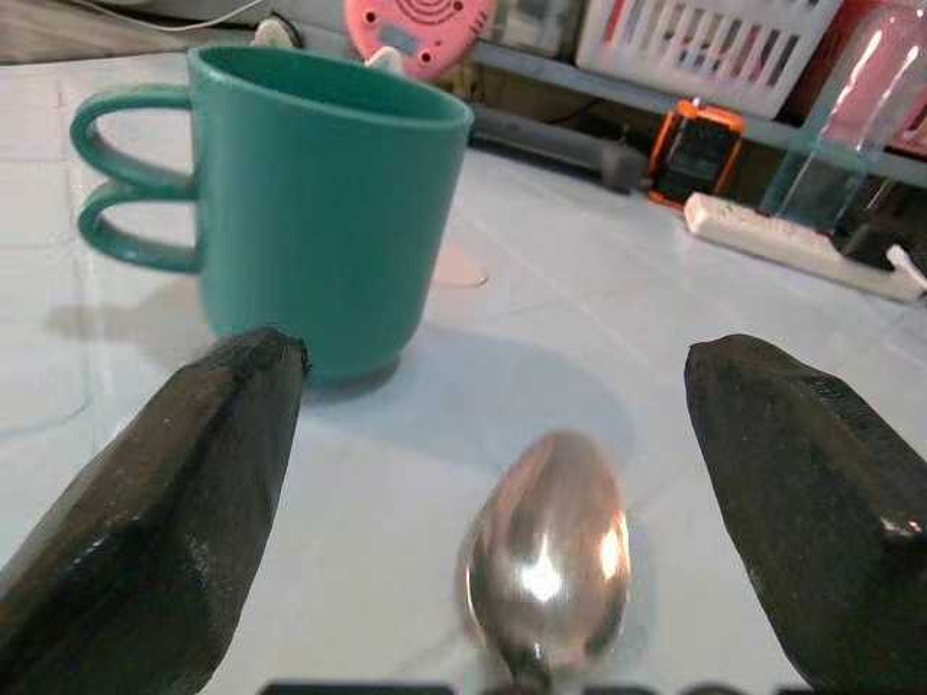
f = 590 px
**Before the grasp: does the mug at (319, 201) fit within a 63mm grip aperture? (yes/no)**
No

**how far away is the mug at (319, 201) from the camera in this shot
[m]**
Somewhere near 0.152m.

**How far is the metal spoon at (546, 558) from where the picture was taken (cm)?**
Somewhere near 14.2cm.

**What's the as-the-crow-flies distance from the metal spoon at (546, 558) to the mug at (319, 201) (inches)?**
Around 4.2in.

